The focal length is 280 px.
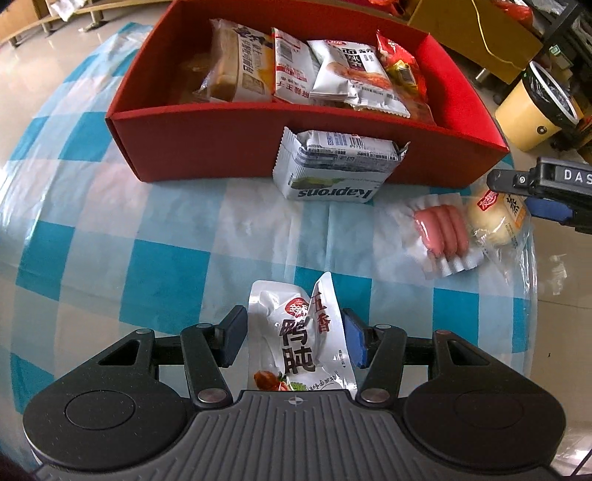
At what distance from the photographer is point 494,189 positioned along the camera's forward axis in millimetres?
165

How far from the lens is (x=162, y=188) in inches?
6.87

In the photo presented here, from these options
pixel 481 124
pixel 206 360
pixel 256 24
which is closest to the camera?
pixel 206 360

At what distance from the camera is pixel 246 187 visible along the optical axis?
18.6cm

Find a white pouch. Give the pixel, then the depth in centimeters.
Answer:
[296,333], 13.9 centimeters

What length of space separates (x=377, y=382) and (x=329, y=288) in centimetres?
8.2

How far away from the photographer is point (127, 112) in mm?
112

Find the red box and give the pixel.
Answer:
[229,148]

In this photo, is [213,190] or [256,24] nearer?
[213,190]

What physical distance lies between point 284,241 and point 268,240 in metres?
0.011

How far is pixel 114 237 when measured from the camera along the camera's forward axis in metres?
0.159

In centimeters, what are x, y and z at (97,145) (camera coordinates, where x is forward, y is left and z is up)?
(17.4, 16.4, 8.7)

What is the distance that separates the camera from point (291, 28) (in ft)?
0.703

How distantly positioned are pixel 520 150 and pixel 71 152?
1.168m

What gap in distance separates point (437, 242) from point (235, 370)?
0.165 m

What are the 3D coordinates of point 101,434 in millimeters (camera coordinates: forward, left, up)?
(38, 42, -39)

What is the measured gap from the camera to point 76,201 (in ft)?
0.522

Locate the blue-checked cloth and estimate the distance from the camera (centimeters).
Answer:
(167, 274), 16.1 centimeters

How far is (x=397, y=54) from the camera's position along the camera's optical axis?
0.212 m

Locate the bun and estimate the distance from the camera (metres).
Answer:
(492,218), 0.182 metres

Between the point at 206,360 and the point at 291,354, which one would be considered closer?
the point at 206,360
